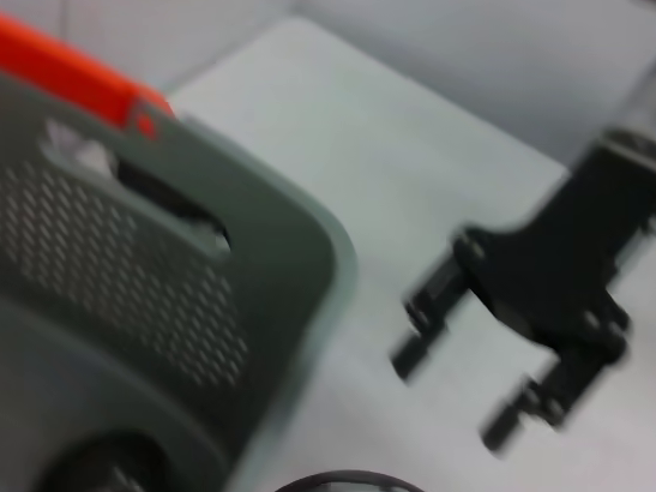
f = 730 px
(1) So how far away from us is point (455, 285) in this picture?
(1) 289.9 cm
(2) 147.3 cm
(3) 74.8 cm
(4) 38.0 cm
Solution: 4
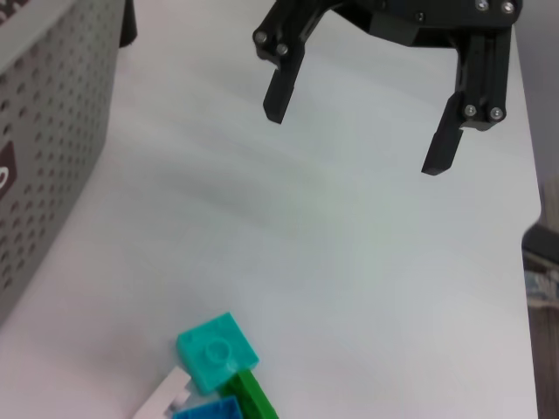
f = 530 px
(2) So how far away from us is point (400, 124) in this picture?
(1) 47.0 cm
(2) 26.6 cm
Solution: 1
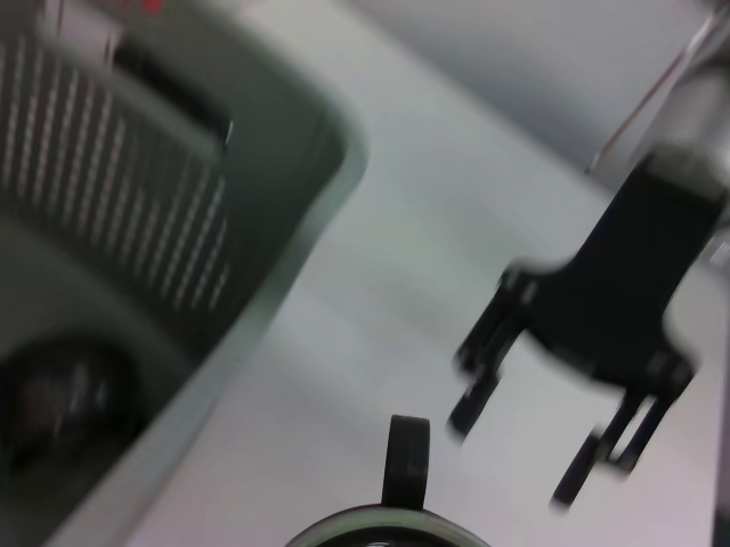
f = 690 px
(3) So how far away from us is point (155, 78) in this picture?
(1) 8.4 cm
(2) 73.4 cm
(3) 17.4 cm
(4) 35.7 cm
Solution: 4
